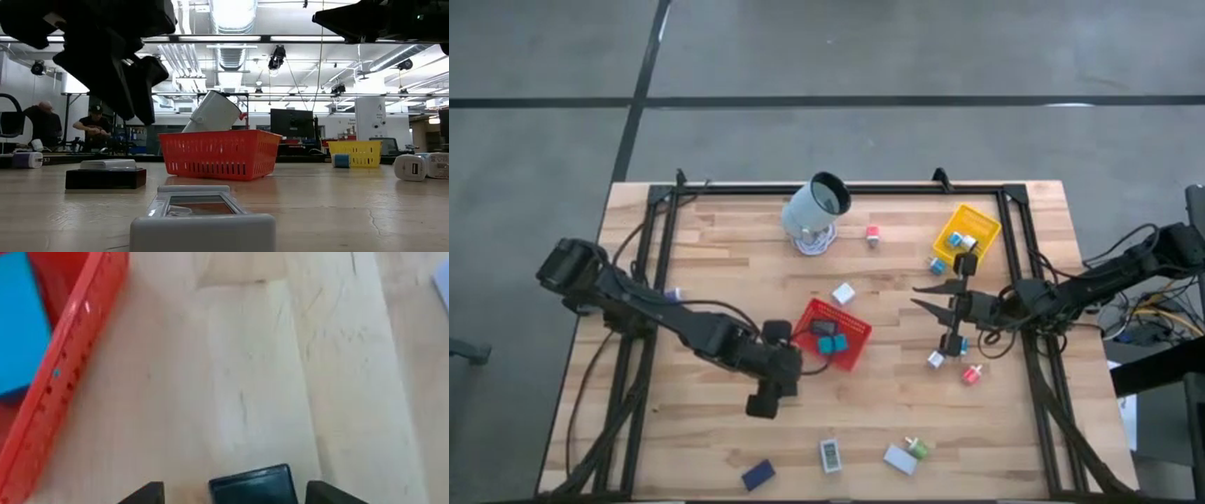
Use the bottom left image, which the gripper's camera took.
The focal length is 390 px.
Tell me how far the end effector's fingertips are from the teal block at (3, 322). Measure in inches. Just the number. 4.9
